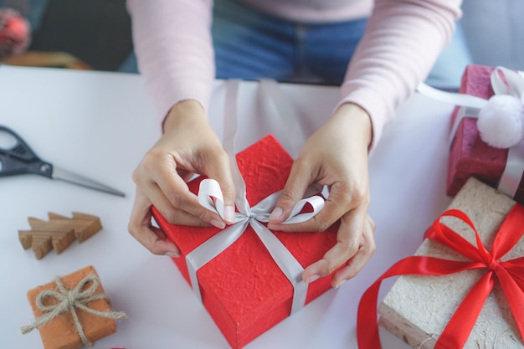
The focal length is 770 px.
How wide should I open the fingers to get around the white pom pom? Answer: ~4.8 centimeters.
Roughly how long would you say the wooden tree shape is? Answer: ~7.6 centimeters.
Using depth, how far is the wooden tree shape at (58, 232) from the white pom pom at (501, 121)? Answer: ~41.0 centimeters.
